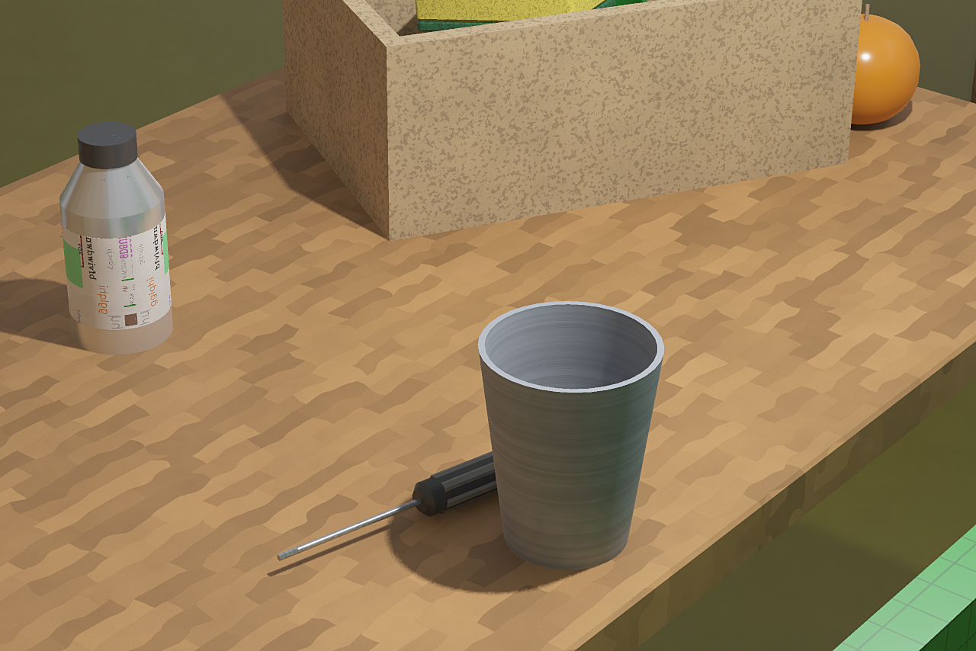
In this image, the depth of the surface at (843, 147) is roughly 4.7 ft.
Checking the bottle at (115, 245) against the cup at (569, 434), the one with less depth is the cup.
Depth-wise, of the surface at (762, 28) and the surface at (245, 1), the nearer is the surface at (762, 28).
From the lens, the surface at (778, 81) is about 4.6 ft away.
